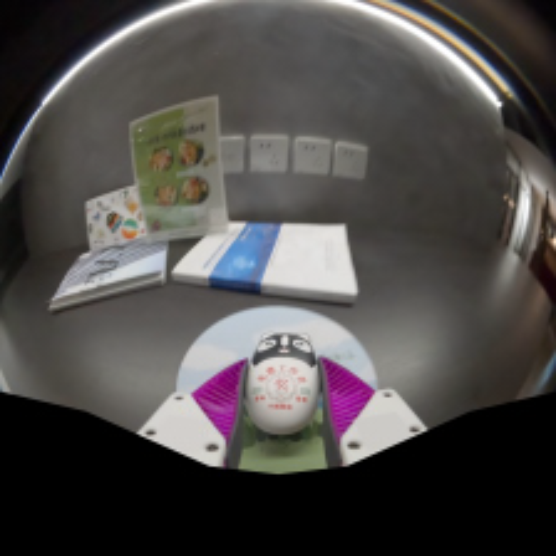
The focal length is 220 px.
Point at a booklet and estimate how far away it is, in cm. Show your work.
Location: (306, 261)
Edge pixels: (179, 263), (351, 263)
Span in pixels = 351 − 179 = 172 px
Actual span ≈ 30.5 cm
Depth = focal length × actual span ÷ span in pixels = 220 × 30.5 ÷ 172 = 39.0 cm
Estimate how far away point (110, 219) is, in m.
0.43
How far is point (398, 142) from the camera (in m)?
0.44
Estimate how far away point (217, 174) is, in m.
0.40
